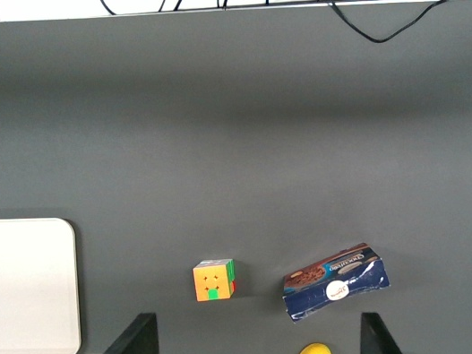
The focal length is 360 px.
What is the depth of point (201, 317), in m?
0.64
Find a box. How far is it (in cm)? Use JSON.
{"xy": [351, 271], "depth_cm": 52.7}
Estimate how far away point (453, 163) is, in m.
0.61
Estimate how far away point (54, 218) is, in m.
0.64
